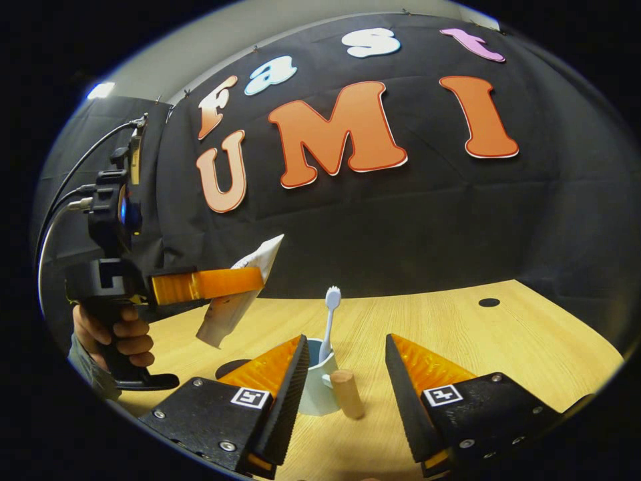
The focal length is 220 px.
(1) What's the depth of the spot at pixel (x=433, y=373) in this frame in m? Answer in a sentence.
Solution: From where the picture was taken, the spot at pixel (x=433, y=373) is about 0.076 m away.
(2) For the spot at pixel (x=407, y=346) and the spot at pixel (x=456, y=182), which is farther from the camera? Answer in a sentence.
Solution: Comparing the spot at pixel (x=407, y=346) with the spot at pixel (x=456, y=182), the object at greater depth is the spot at pixel (x=456, y=182).
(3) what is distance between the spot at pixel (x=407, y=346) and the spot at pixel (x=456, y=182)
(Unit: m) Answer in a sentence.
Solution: distance from the spot at pixel (x=407, y=346) to the spot at pixel (x=456, y=182) is roughly 0.517 m
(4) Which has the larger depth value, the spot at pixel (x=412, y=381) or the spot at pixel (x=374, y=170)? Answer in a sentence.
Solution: Of the two, the spot at pixel (x=412, y=381) and the spot at pixel (x=374, y=170), the farther is the spot at pixel (x=374, y=170).
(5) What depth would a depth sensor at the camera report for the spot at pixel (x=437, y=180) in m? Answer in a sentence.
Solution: Looking through the camera, the spot at pixel (x=437, y=180) is about 0.474 m away.
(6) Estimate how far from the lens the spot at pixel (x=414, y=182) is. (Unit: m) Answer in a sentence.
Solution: Measured from the camera, the spot at pixel (x=414, y=182) is 0.500 m away.
